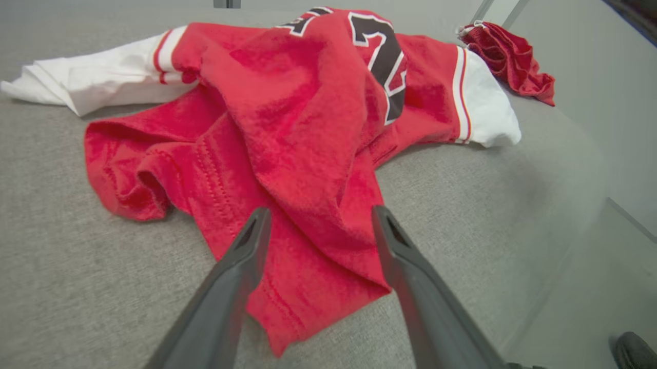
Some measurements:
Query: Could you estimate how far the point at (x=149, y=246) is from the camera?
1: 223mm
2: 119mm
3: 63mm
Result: 2
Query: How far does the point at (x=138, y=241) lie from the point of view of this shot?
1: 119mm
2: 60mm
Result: 1
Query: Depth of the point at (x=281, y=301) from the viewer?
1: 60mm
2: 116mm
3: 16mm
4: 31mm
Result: 2
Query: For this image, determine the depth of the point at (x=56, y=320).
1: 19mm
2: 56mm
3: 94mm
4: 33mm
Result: 3
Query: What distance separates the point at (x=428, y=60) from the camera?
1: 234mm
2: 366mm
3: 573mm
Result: 1
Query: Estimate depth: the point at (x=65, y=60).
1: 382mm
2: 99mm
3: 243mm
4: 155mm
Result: 4
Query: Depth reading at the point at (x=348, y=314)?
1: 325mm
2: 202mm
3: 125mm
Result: 3
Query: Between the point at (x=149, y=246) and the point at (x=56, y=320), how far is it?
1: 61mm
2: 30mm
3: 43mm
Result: 3
